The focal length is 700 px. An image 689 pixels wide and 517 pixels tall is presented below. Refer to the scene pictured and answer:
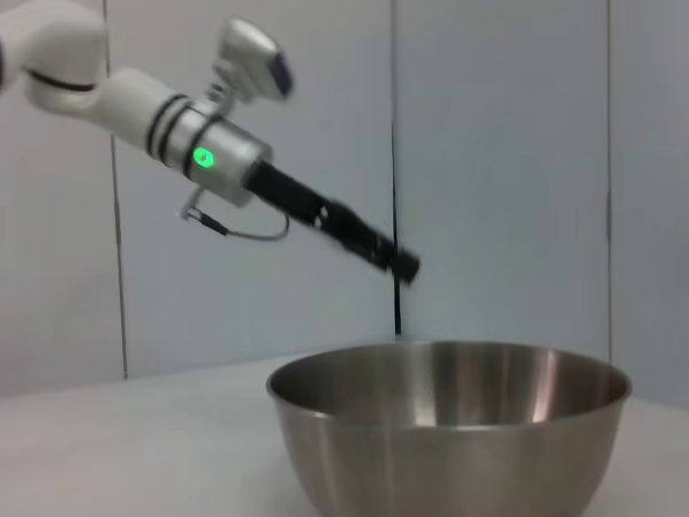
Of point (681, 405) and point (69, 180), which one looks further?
point (69, 180)

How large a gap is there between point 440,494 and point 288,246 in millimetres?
656

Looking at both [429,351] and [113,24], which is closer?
[429,351]

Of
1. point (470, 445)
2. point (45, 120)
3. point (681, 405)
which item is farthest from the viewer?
point (45, 120)

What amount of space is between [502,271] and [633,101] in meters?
0.260

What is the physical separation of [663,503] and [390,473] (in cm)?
22.4

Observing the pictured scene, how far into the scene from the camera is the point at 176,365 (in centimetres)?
90.2

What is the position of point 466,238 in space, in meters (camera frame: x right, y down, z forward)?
(0.159, -0.026, 0.908)

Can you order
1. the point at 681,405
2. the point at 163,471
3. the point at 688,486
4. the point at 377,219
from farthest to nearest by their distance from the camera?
the point at 377,219, the point at 681,405, the point at 163,471, the point at 688,486

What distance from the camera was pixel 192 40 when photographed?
873mm

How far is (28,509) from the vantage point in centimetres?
47.7

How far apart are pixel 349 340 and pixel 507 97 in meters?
0.417

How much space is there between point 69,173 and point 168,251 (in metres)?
0.147

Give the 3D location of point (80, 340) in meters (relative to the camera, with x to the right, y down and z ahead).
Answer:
(-0.314, 0.097, 0.841)

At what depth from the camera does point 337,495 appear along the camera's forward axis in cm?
36.5

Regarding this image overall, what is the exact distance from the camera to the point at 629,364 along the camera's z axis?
2.306ft

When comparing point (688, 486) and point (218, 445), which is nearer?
point (688, 486)

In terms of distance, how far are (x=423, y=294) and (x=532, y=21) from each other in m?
0.403

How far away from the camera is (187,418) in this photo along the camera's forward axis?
68.8cm

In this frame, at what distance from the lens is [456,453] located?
12.90 inches

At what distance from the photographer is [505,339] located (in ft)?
2.826

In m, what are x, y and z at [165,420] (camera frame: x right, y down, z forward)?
(-0.173, 0.157, 0.681)

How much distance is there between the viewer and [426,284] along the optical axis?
999 millimetres
